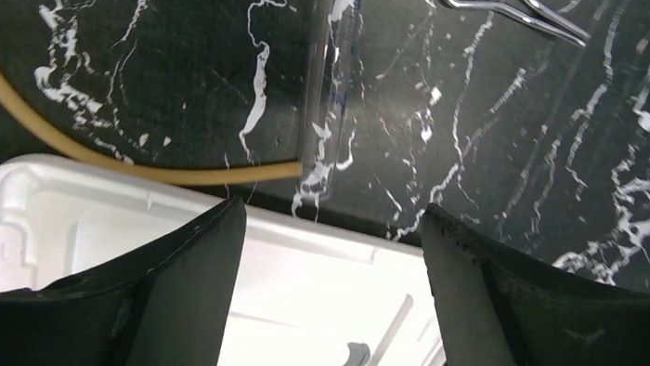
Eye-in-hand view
Operator: For the amber tubing @ (228, 176), what's the left/right correction for the gripper?
Robot: left: 5.7 cm
Operator: What's the straight-line gap from fingertip to the white tray @ (89, 232)?
Robot: around 15.8 cm
Operator: Project the fingertip-to-amber tubing @ (228, 176) vector onto the approach axis: how long is it?
Robot: around 5.3 cm
